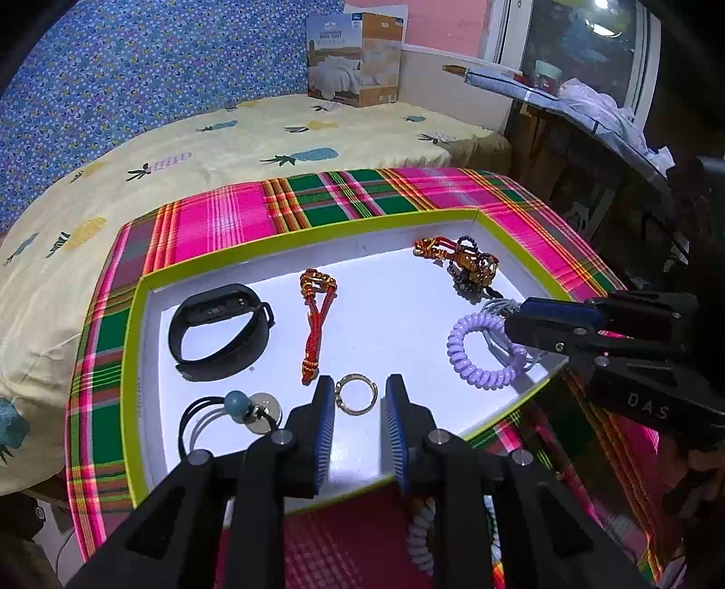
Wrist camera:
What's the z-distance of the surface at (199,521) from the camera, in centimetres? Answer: 4.4 centimeters.
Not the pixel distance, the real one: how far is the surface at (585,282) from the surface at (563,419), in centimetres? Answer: 18.7 centimeters.
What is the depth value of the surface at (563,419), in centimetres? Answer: 13.9 centimeters.
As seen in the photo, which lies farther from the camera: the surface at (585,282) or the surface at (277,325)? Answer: The surface at (585,282).
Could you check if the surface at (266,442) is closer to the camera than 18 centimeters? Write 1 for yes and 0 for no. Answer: 1
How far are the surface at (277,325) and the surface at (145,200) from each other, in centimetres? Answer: 51.0 centimeters.
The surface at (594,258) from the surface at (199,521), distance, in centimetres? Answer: 44.7 centimeters.
